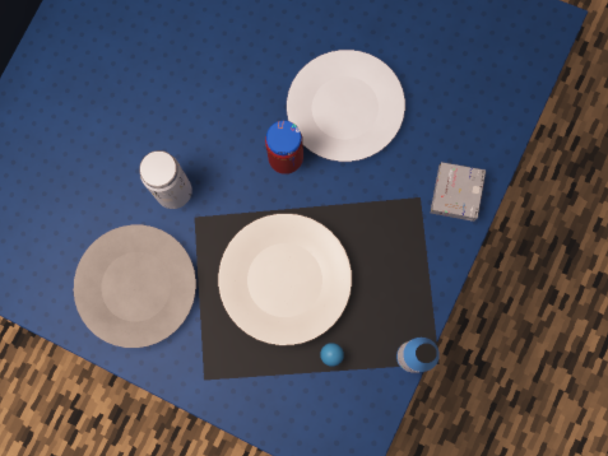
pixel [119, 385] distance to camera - 1.99 m.
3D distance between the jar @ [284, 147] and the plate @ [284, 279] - 0.24 m.
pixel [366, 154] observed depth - 1.38 m.
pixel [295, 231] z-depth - 1.35 m.
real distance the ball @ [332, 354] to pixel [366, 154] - 0.36 m.
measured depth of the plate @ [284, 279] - 1.34 m.
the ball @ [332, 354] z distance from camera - 1.28 m.
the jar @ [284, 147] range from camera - 1.27 m.
